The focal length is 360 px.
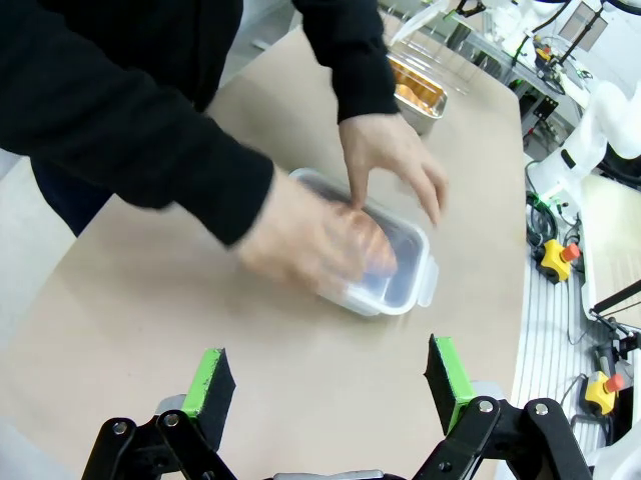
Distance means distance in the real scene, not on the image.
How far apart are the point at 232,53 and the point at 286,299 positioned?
215.2cm

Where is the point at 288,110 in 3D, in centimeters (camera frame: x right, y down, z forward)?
(-5.2, -22.1, 56.6)

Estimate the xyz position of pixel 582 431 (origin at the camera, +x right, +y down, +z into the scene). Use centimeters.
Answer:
(58.9, 41.9, 58.5)

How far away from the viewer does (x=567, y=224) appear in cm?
89.5

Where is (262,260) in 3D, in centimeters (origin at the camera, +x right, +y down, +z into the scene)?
(-5.0, 1.3, 31.2)

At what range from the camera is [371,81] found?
1.235 ft

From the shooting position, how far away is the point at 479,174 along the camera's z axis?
649 mm

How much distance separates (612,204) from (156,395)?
57.40 inches

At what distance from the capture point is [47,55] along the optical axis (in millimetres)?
189

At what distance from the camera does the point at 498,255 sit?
1.835 feet

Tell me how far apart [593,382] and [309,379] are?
0.702 m

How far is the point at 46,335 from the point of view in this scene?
0.985 ft

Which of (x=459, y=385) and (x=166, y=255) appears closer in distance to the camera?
(x=459, y=385)

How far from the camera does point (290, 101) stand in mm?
579

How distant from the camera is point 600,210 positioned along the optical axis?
0.964m

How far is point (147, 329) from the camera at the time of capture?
34.4cm

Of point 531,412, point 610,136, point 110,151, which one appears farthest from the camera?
point 610,136

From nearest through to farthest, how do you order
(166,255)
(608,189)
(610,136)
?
(166,255) → (610,136) → (608,189)

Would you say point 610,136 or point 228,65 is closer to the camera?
point 610,136

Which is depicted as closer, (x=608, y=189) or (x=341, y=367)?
(x=341, y=367)

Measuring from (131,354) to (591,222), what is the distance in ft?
3.918

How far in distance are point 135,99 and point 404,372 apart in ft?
1.302

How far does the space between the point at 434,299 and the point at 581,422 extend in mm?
549
